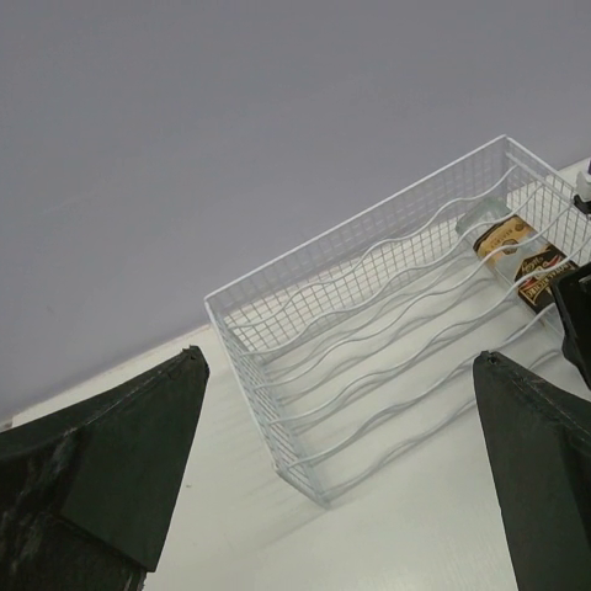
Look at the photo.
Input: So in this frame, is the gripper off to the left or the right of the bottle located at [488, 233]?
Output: Left.
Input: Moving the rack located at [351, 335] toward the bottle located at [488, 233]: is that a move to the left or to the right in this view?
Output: Right.
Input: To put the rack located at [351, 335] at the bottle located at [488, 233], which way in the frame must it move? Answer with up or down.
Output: Up.
